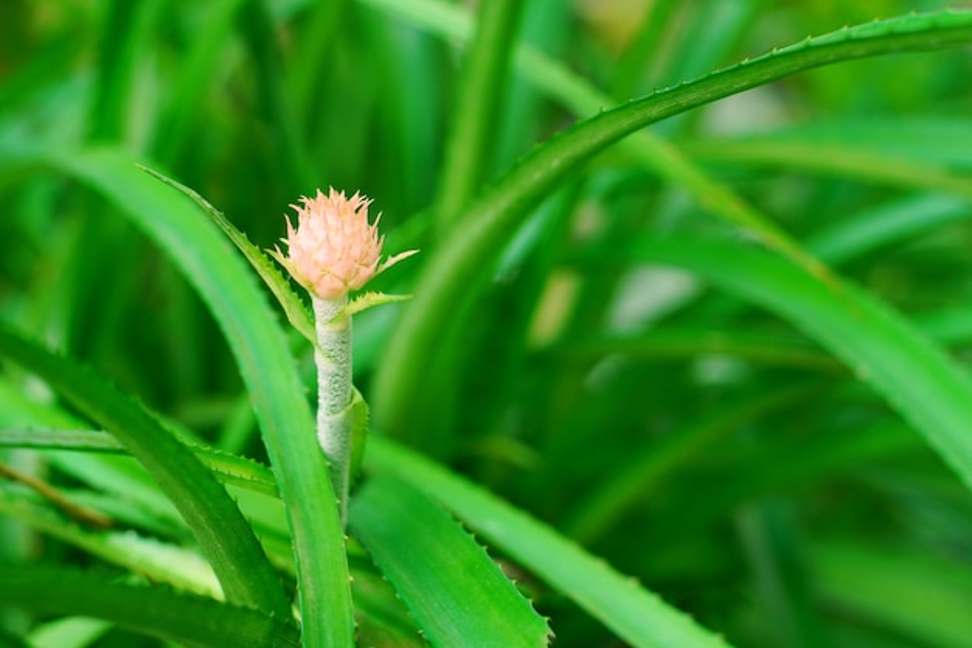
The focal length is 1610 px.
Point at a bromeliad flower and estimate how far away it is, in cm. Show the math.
Pixel: (334, 244)
Opposite edges: (288, 222), (387, 268)
Size in the image = sqrt((387 - 288)^2 + (268 - 222)^2) = 109 px
Real size ≈ 6.1 cm
Distance = focal length * real size / size in the image = 1610 * 6.1 / 109 = 90.1 cm
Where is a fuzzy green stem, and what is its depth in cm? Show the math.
Pixel: (334, 392)
Opposite edges: (329, 300), (342, 522)
Size in the image = sqrt((342 - 329)^2 + (522 - 300)^2) = 222 px
Real size ≈ 13.5 cm
Distance = focal length * real size / size in the image = 1610 * 13.5 / 222 = 97.9 cm
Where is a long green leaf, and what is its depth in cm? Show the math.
Pixel: (255, 261)
Opposite edges: (146, 167), (315, 342)
Size in the image = sqrt((315 - 146)^2 + (342 - 167)^2) = 243 px
Real size ≈ 14.4 cm
Distance = focal length * real size / size in the image = 1610 * 14.4 / 243 = 95.4 cm
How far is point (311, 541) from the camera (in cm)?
97.6
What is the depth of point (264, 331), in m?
1.12
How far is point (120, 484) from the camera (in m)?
1.29
